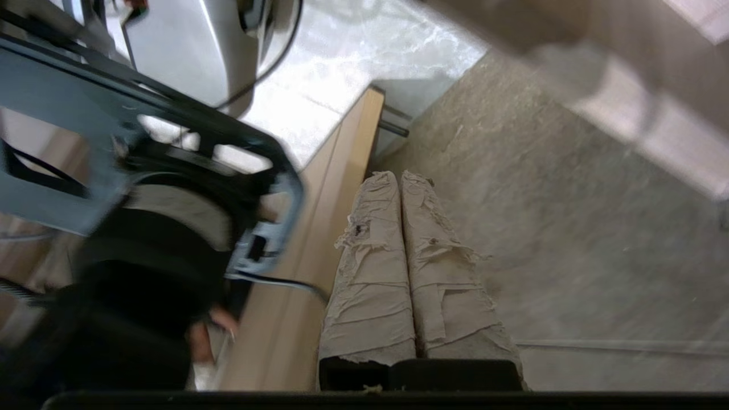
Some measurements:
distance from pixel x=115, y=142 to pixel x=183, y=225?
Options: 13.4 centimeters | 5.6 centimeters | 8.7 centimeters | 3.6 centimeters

8.7 centimeters

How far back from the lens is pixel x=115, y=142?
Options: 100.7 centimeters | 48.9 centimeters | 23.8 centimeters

23.8 centimeters

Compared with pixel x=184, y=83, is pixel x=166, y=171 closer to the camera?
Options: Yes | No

Yes

